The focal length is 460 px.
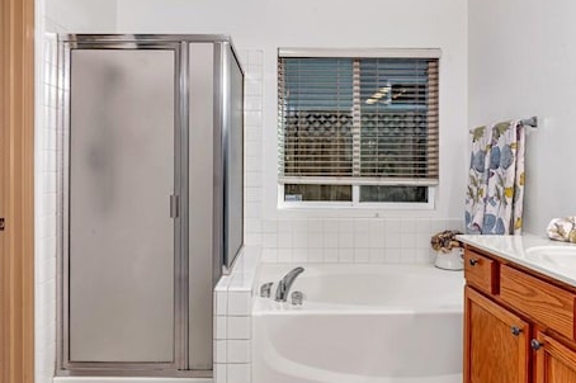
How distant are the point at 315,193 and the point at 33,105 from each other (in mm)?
1855

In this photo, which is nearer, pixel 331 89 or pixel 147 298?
pixel 147 298

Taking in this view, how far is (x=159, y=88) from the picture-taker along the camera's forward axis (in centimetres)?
224

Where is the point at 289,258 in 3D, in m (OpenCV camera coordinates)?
(0.01, 0.45, 3.14)

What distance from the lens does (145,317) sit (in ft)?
7.48

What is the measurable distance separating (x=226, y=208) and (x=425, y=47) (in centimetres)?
182

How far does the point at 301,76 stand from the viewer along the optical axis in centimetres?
318

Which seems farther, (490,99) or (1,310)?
(490,99)

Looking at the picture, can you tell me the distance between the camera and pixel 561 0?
6.94 ft

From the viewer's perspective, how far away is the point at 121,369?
227 cm

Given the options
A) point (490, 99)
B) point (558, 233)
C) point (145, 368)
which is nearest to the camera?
point (558, 233)

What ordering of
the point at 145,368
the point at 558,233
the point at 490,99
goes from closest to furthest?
the point at 558,233 < the point at 145,368 < the point at 490,99

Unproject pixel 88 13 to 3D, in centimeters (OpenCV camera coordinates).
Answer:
(-116, -103, 262)

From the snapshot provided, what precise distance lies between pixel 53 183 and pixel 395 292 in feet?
6.89

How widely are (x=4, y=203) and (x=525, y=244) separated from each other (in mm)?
2125

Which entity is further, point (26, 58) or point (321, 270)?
point (321, 270)

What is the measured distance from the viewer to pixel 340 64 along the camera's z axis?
3.19 meters

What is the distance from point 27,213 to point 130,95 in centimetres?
72

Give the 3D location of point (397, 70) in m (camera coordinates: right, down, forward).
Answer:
(0.75, -0.84, 3.21)

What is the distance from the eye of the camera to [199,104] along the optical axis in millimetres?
2246

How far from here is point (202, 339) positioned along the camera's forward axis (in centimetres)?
229

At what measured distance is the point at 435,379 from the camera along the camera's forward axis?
6.98ft

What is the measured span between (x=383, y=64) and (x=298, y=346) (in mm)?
2021
